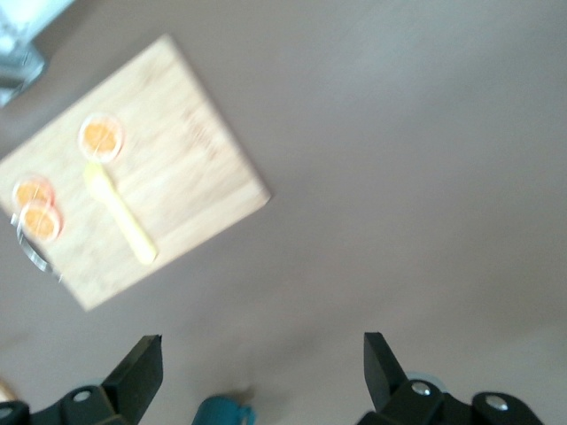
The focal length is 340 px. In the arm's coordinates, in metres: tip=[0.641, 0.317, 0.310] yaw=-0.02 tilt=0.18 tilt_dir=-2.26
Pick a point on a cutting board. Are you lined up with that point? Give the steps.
Cutting board: at (186, 181)
Going straight down, the gripper lands at: (300, 201)
Gap right in the image: about -0.148 m
Gap up in the image: about 0.028 m
Image right, in the arm's axes = (cos(yaw), sin(yaw)) = (cos(-0.02), sin(-0.02)) = (1.000, -0.020)
Image up, in the arm's axes = (-sin(yaw), cos(yaw)) = (0.020, 1.000)
Move = gap right * image right + gap up * image up = -0.148 * (1.000, -0.020) + 0.028 * (0.020, 1.000) = (-0.147, 0.031) m
Target = tip + move = (0.641, 0.317) + (-0.147, 0.031) = (0.494, 0.348) m
Length of the move = sqrt((-0.147)^2 + 0.031^2) = 0.150 m
Lined up (within 0.02 m)? 0.150 >= 0.02, so no
